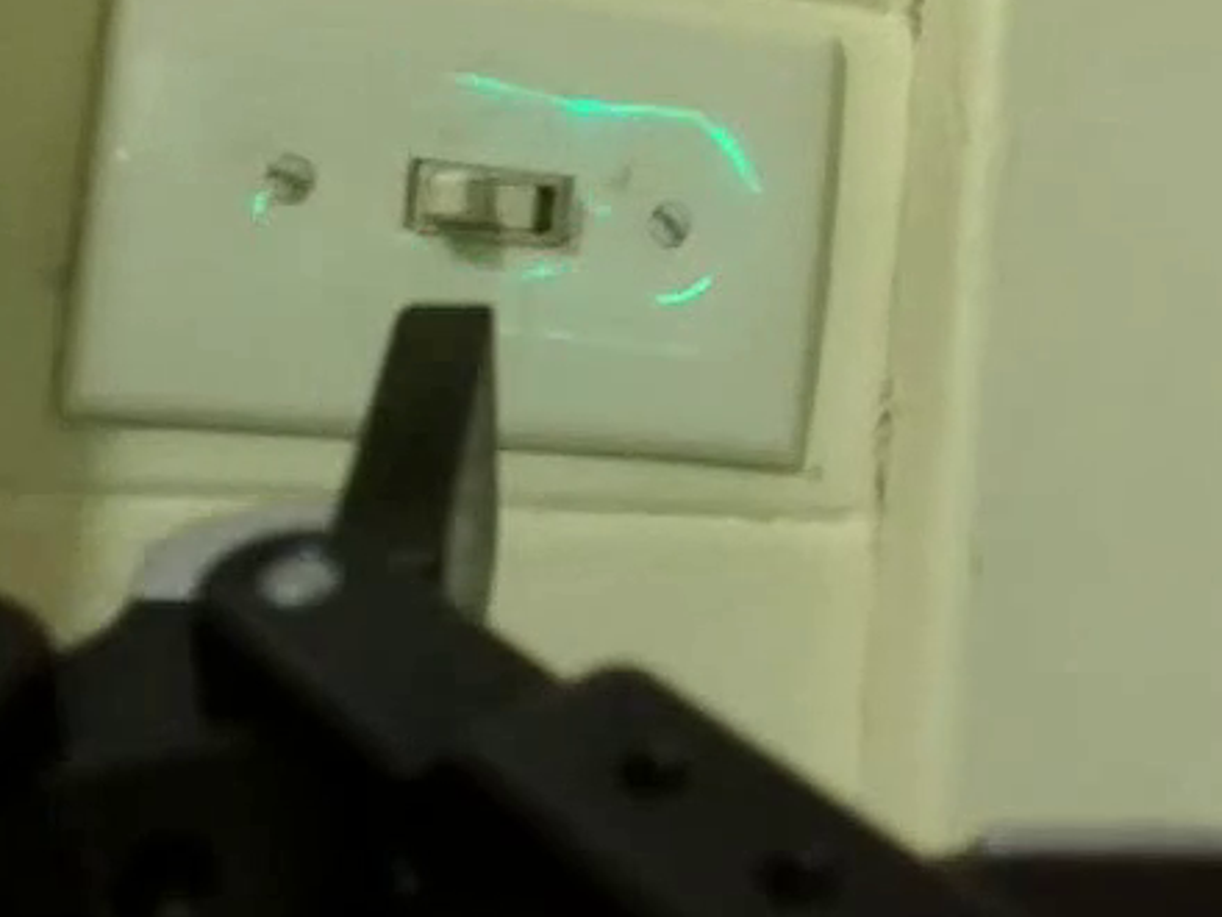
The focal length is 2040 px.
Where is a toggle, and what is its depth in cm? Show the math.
Position in the image: (490, 207)
Edges: (405, 195), (573, 216)
Span in pixels = sqrt((573 - 405)^2 + (216 - 195)^2) = 169 px
Real span: about 2.6 cm
Distance = focal length * real span / span in pixels = 2040 * 2.6 / 169 = 31.4 cm
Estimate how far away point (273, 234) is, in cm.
29.0
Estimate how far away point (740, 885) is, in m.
0.085
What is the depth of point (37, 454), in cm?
27.8
